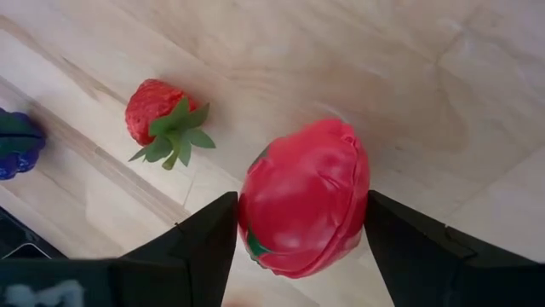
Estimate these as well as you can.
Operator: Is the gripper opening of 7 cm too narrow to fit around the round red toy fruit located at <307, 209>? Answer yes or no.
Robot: No
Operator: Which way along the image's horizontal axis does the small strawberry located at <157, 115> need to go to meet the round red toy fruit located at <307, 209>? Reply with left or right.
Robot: Right
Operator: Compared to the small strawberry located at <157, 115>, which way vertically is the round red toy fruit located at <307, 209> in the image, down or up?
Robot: Down
